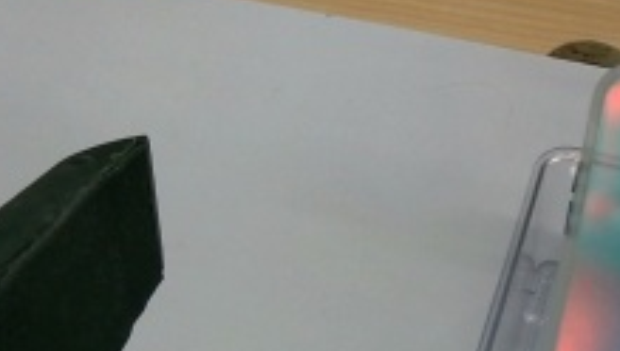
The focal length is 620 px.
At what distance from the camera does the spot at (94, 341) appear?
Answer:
0.080m
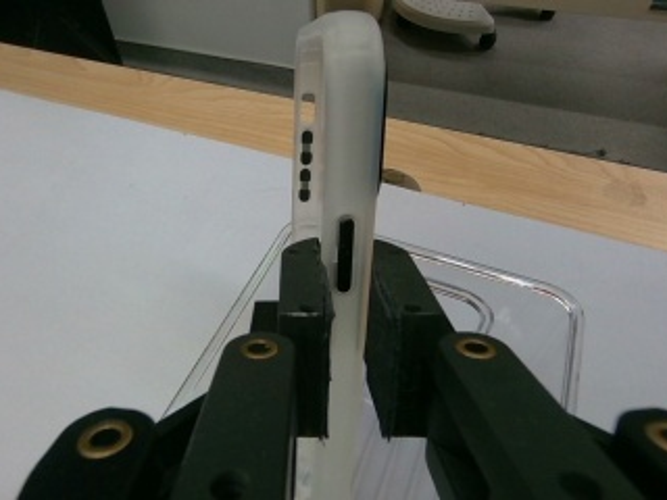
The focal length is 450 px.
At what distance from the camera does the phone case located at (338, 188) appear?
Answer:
0.076m
